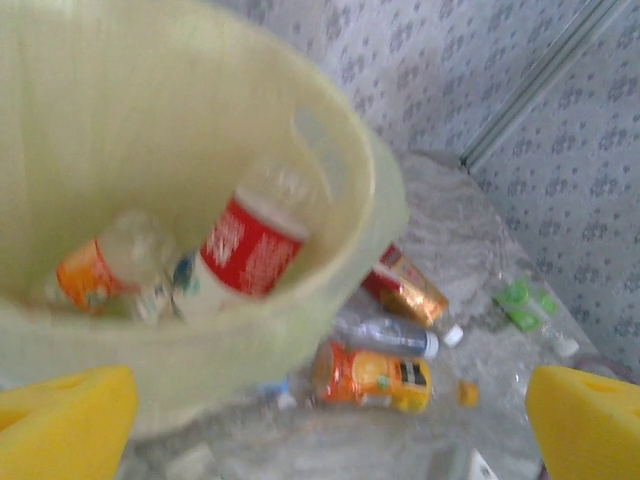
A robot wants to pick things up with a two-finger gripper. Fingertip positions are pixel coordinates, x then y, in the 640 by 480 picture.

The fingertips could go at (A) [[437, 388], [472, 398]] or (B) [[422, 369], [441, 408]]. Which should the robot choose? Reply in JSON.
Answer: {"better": "A", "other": "misses"}

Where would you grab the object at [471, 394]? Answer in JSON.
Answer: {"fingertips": [[445, 379], [465, 417]]}

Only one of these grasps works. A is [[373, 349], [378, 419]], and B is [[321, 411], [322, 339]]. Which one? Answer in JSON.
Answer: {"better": "A", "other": "off_balance"}

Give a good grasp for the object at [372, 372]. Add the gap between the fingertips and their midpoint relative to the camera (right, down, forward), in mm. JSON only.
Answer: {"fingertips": [[364, 418], [371, 348]], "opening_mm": 84, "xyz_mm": [51, 164, 455]}

